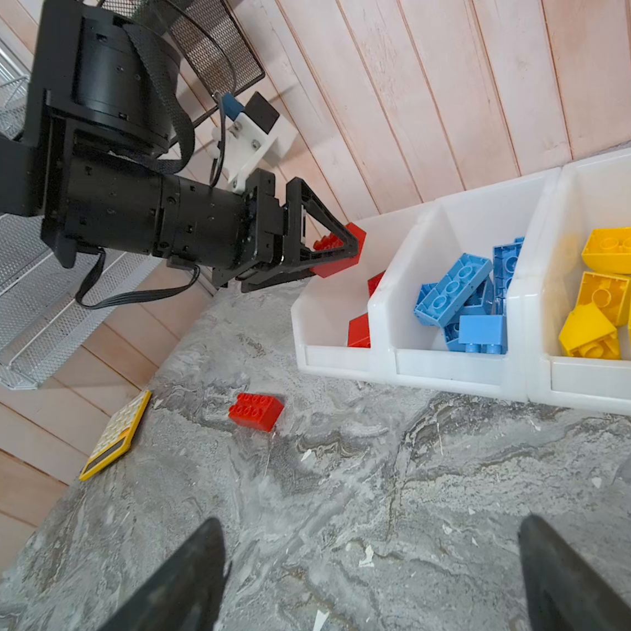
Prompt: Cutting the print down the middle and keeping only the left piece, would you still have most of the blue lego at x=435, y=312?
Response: no

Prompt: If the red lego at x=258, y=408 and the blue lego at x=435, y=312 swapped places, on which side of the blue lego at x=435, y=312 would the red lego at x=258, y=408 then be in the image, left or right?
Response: right

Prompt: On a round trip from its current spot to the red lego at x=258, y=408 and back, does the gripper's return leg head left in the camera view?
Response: no

